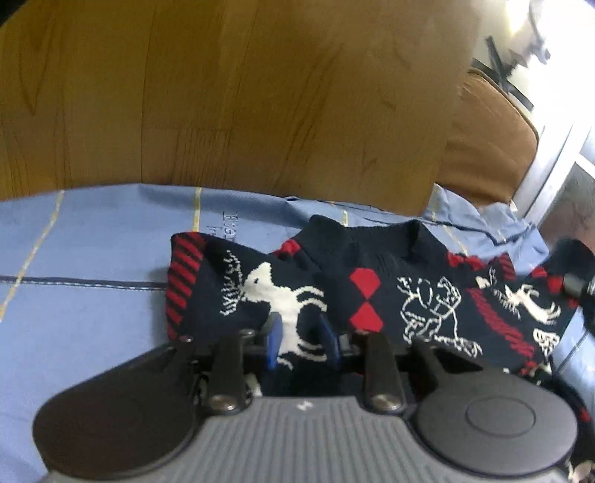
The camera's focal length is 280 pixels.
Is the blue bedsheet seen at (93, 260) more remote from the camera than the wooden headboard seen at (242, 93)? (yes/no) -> No
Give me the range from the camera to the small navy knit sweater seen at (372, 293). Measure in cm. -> Looks like 19 centimeters.
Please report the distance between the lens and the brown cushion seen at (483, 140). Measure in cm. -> Maybe 36 centimeters.
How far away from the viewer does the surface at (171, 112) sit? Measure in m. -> The depth is 0.22 meters.
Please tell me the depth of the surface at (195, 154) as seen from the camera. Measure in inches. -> Depth: 10 inches.
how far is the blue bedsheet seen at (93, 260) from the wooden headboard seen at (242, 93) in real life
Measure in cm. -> 20 centimeters
